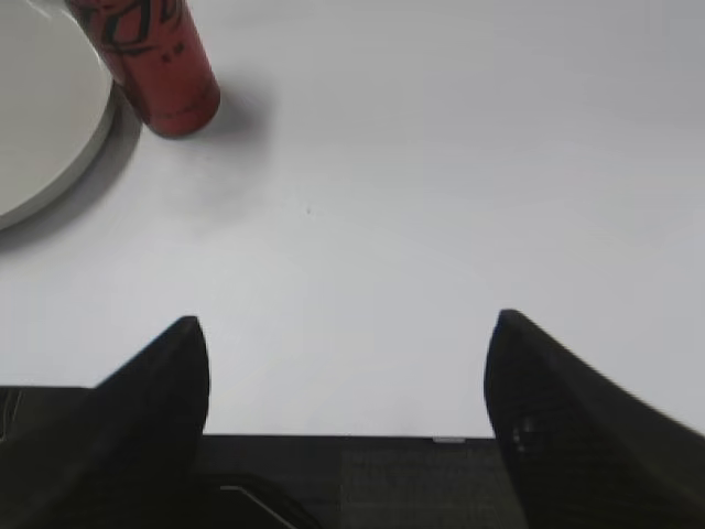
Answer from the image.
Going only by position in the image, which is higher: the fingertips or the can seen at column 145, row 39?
The can seen at column 145, row 39
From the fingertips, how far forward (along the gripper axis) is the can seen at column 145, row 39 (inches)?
8.6in
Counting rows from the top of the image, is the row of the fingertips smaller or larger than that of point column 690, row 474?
Smaller
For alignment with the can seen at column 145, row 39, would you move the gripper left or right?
Left
